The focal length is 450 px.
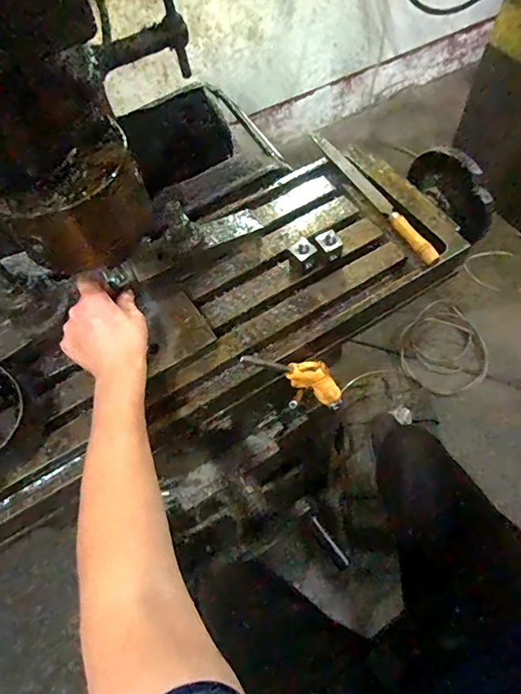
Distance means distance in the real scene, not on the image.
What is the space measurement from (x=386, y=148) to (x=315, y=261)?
1.55 metres

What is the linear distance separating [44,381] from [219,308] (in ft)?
0.70

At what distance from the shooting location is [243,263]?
1.817 ft

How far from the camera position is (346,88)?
1.92m

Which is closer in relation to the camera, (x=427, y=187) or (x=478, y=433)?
(x=427, y=187)

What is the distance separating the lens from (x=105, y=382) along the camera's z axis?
404 millimetres

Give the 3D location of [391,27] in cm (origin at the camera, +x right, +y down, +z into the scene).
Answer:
(53.3, -130.2, 181.5)

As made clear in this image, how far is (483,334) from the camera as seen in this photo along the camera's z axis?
59.73 inches

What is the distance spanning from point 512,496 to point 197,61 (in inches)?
65.90

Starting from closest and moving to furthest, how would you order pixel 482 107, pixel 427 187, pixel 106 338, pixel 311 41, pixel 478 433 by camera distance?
pixel 106 338, pixel 427 187, pixel 478 433, pixel 482 107, pixel 311 41

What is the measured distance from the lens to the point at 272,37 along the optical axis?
5.183ft

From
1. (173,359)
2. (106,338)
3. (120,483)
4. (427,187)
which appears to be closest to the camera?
(120,483)

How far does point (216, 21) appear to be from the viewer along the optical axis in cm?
144.2

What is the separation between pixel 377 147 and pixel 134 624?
6.316ft

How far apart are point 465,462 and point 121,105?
5.181 feet

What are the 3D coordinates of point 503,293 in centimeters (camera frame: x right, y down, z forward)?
(82.0, -18.2, 150.5)

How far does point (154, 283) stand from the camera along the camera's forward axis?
0.52m

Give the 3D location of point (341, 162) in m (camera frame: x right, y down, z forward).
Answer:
(0.114, -0.260, 0.630)

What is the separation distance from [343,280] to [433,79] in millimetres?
2069

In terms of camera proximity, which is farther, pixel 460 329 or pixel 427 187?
pixel 460 329

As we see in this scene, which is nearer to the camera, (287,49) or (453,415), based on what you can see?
(453,415)

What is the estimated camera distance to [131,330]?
0.44 m

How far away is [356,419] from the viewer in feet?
3.81
